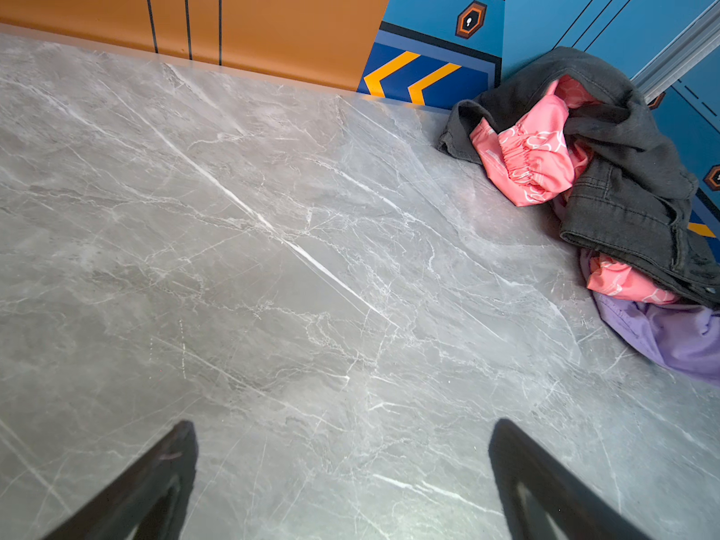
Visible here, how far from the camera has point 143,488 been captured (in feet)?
0.216

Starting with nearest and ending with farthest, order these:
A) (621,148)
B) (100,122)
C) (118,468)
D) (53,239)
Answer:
(118,468) → (53,239) → (100,122) → (621,148)

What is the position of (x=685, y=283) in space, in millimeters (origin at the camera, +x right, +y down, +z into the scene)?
(396, 15, 385)

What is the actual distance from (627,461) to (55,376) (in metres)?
0.497

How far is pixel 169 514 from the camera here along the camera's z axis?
0.078 m

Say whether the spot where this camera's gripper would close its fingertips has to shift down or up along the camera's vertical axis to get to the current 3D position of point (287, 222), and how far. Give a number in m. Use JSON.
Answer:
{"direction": "up", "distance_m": 0.094}

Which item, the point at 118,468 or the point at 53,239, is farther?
the point at 53,239

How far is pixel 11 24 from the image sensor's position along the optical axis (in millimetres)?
298

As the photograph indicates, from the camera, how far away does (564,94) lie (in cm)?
43.4

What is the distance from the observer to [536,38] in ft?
1.627

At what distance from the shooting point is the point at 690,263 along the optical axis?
400 millimetres

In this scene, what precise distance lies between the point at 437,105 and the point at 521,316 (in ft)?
1.264

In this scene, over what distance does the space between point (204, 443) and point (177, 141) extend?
0.256 m

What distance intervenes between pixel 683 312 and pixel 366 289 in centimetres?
40.5

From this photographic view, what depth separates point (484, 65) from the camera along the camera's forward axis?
0.511 m

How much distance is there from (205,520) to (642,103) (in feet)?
2.035

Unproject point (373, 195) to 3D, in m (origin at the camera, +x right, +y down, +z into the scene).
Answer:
(0.015, -0.083, 0.359)

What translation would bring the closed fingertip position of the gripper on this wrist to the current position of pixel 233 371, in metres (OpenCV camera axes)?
(-0.089, 0.021, 0.126)

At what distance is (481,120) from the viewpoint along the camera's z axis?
477 mm

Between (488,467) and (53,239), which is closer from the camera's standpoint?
(53,239)

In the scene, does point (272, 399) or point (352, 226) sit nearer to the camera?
point (272, 399)

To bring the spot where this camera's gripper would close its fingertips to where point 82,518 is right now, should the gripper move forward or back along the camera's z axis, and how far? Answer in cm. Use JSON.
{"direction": "back", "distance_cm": 3.7}

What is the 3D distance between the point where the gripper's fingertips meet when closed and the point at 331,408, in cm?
15.1

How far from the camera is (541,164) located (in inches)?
16.42

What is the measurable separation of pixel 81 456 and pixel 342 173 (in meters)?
0.313

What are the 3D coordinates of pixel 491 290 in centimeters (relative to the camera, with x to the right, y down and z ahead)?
(15.3, 2.2, 36.1)

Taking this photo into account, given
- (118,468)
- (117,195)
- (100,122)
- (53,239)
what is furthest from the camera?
(100,122)
